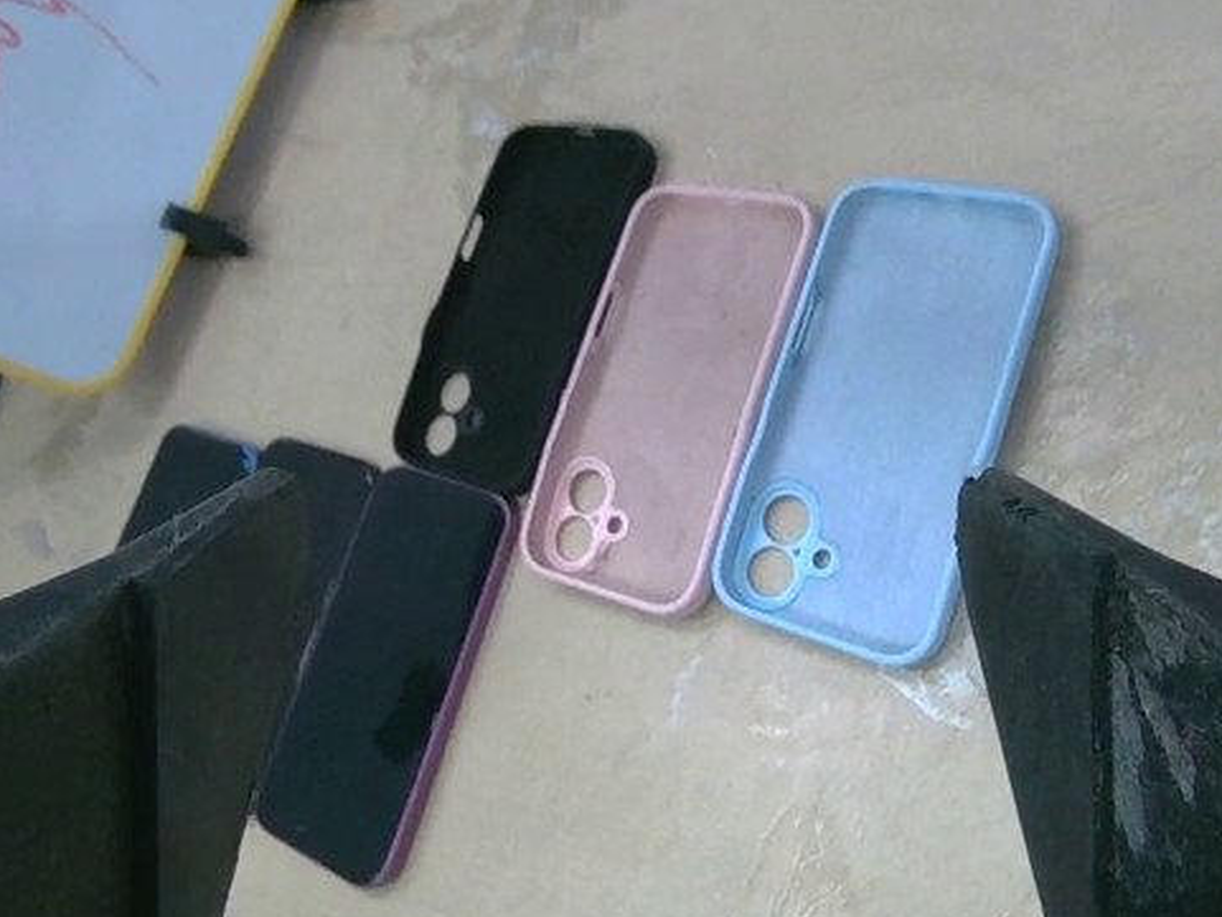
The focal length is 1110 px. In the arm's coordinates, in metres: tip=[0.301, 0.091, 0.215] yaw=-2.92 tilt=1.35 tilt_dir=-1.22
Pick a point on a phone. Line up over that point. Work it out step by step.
Phone: pixel (372, 709)
Spot straight below the gripper: (1003, 686)
Gap right in the picture ≈ -0.229 m
Gap up in the picture ≈ 0.008 m (as if seen from straight overhead; perspective puts the point's pixel below the landing spot)
Picture right, in the arm's axes = (cos(yaw), sin(yaw)) = (cos(-2.92), sin(-2.92)) = (-0.976, -0.220)
Picture up, in the arm's axes = (-sin(yaw), cos(yaw)) = (0.220, -0.976)
Move = gap right · picture right + gap up · picture up = -0.229 · (-0.976, -0.220) + 0.008 · (0.220, -0.976) = (0.225, 0.043) m
Goal = tip + move = (0.301, 0.091) + (0.225, 0.043) = (0.526, 0.134) m
Distance to move = √(0.225² + 0.043²) = 0.229 m
Lined up already (within 0.02 m)? 0.229 ≥ 0.02, so no
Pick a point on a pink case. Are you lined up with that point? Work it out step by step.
Pink case: pixel (679, 349)
Spot straight below the gripper: (1003, 686)
Gap right in the picture ≈ -0.096 m
Gap up in the picture ≈ 0.124 m
Picture right, in the arm's axes = (cos(yaw), sin(yaw)) = (cos(-2.92), sin(-2.92)) = (-0.976, -0.220)
Picture up, in the arm's axes = (-sin(yaw), cos(yaw)) = (0.220, -0.976)
Move = gap right · picture right + gap up · picture up = -0.096 · (-0.976, -0.220) + 0.124 · (0.220, -0.976) = (0.121, -0.100) m
Goal = tip + move = (0.301, 0.091) + (0.121, -0.100) = (0.422, -0.009) m
Distance to move = √(0.121² + (-0.100)²) = 0.157 m
Lined up (within 0.02 m)? 0.157 ≥ 0.02, so no
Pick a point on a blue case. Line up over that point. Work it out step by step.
Blue case: pixel (918, 311)
Spot straight below the gripper: (1003, 686)
Gap right in the picture ≈ -0.009 m
Gap up in the picture ≈ 0.118 m
Picture right, in the arm's axes = (cos(yaw), sin(yaw)) = (cos(-2.92), sin(-2.92)) = (-0.976, -0.220)
Picture up, in the arm's axes = (-sin(yaw), cos(yaw)) = (0.220, -0.976)
Move = gap right · picture right + gap up · picture up = -0.009 · (-0.976, -0.220) + 0.118 · (0.220, -0.976) = (0.035, -0.113) m
Goal = tip + move = (0.301, 0.091) + (0.035, -0.113) = (0.336, -0.022) m
Distance to move = √(0.035² + (-0.113)²) = 0.118 m
Lined up already (within 0.02 m)? 0.118 ≥ 0.02, so no
